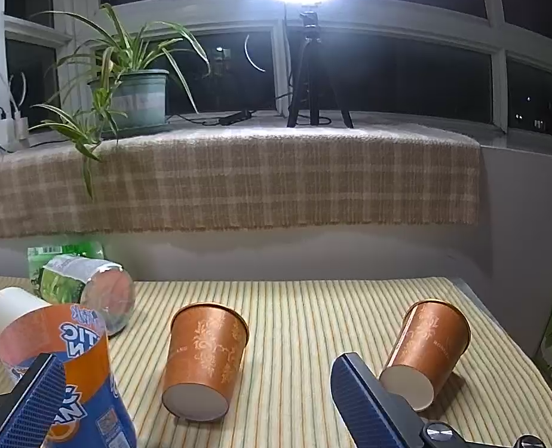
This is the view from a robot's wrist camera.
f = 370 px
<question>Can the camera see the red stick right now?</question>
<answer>no</answer>
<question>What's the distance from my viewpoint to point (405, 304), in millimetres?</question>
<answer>444 millimeters</answer>
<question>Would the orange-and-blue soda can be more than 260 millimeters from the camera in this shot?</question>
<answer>no</answer>
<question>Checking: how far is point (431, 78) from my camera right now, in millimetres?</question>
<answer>1239 millimeters</answer>
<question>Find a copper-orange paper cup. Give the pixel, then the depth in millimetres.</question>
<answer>(204, 361), 257 millimeters</answer>
